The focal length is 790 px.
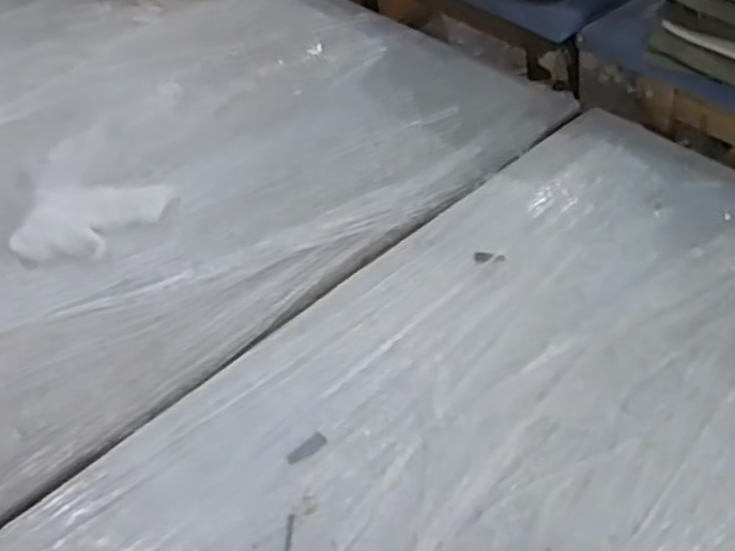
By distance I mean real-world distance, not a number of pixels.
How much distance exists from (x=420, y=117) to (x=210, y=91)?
1.430ft

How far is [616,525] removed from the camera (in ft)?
2.983

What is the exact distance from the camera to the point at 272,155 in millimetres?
1415

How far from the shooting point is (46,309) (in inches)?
49.43

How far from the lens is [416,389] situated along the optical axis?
105.3cm

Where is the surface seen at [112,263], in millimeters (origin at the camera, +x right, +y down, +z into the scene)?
(-381, -28, 1304)

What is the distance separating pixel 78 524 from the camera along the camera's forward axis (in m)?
1.010

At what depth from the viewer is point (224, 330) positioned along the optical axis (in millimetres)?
1168

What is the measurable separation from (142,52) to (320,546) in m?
1.173

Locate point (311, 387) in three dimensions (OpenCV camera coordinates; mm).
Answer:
(-64, 139, 1084)

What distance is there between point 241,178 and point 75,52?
616 millimetres

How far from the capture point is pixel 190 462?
1042 mm

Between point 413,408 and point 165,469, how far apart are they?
0.302 metres

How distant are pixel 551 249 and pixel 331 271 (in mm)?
340

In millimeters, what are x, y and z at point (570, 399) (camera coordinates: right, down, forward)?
(263, 155, 1014)

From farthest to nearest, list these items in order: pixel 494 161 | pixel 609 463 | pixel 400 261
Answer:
pixel 494 161 → pixel 400 261 → pixel 609 463

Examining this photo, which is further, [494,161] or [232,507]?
[494,161]

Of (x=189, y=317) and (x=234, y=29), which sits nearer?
(x=189, y=317)

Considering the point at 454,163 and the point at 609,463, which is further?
the point at 454,163

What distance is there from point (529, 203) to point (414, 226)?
0.637ft

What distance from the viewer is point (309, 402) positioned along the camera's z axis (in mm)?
1069

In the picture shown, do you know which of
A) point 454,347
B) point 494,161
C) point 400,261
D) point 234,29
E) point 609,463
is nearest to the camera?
point 609,463

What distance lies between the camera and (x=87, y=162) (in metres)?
1.466
